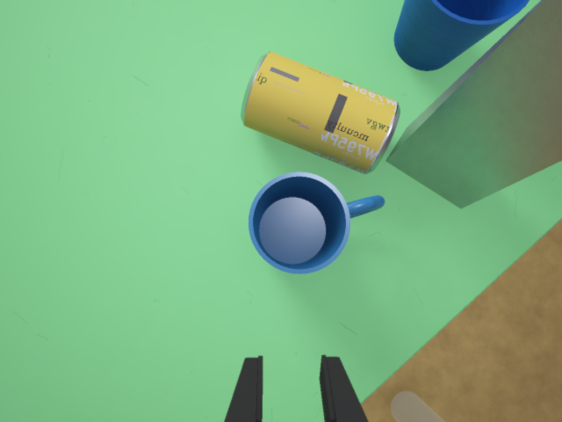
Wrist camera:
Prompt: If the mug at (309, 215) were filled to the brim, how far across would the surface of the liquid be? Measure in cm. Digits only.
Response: 6

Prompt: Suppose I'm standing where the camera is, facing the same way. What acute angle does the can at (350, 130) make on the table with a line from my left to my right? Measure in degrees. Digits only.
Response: 22

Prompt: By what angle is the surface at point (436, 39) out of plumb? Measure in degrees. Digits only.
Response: 8

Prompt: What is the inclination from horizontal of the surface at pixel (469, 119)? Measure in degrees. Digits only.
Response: 80

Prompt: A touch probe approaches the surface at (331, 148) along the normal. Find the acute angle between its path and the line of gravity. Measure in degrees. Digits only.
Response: 63

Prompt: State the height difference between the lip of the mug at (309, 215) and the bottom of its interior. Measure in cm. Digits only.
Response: 8

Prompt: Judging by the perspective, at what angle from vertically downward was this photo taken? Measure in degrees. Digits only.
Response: 7

